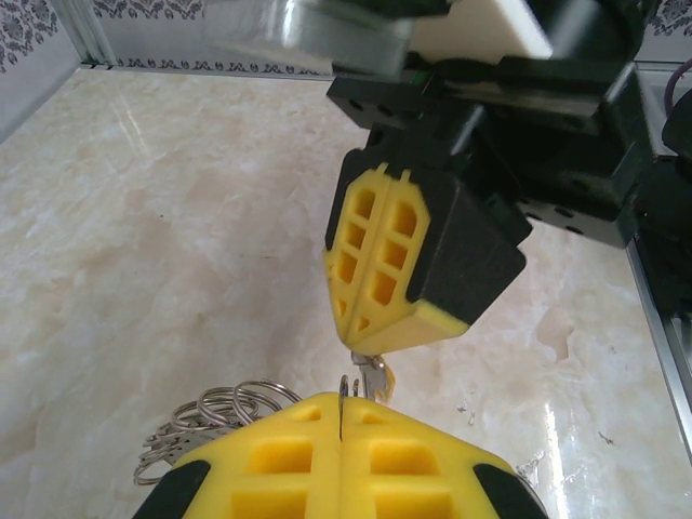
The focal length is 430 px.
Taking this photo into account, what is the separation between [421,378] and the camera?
31.6cm

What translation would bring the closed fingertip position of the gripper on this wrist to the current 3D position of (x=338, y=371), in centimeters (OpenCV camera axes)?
(-0.1, 4.8, 22.9)

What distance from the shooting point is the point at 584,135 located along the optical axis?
111 mm

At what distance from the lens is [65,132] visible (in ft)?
1.750

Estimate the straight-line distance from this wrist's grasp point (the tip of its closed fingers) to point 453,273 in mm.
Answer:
57

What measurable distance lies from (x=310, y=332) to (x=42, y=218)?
1.046 ft

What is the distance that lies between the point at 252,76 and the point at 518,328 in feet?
1.607

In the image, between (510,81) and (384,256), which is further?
(384,256)

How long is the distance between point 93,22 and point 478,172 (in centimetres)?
77.1

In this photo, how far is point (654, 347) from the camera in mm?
322

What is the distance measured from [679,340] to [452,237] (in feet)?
1.038

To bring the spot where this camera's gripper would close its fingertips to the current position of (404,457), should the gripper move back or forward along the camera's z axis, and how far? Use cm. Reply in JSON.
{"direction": "back", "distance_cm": 2.1}

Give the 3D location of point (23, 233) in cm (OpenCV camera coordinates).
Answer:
(-32.0, -3.1, 42.7)

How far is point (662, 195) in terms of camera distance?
0.367m

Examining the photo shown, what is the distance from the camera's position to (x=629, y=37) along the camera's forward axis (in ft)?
0.423

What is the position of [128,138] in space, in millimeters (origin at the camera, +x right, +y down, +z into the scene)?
(-259, -153, 520)

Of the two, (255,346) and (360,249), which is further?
(255,346)

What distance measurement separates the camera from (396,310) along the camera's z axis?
0.132m

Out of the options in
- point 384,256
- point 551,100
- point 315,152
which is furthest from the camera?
point 315,152

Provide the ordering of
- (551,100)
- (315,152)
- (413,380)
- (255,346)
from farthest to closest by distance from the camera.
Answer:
1. (315,152)
2. (255,346)
3. (413,380)
4. (551,100)

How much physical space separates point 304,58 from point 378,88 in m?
0.057

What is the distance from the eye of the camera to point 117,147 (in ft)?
1.671

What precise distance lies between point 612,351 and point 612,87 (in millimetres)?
289

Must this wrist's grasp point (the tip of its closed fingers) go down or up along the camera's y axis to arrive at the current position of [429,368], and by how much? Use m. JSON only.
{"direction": "down", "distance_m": 0.045}

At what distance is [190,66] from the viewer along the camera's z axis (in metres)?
0.701

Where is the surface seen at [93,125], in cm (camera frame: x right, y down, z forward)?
(-31.4, -17.6, 54.0)
